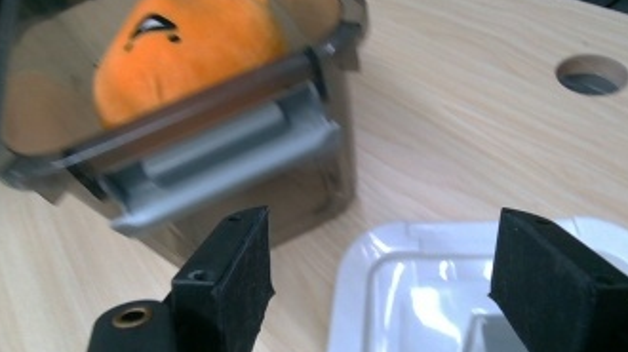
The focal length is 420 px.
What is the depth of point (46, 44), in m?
0.242
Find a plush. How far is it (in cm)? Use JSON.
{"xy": [187, 42], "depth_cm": 22.5}
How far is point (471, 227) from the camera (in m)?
0.235
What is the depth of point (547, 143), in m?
0.276
